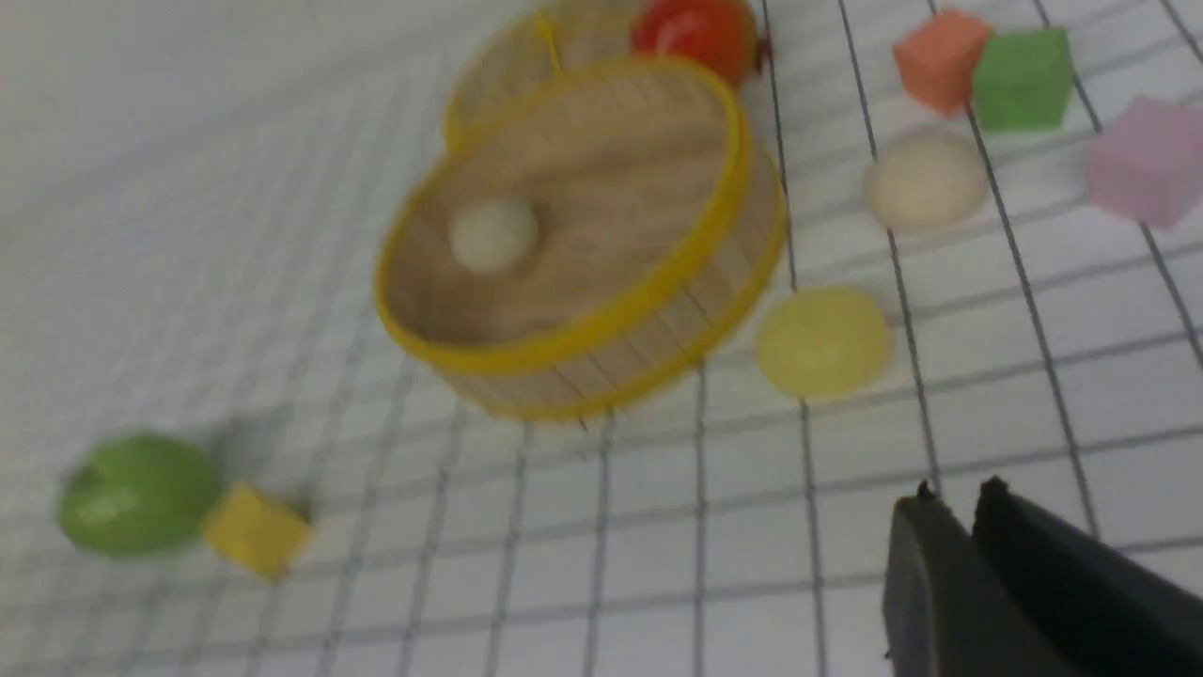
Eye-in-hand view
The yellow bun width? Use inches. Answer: That'd be about 2.2 inches.
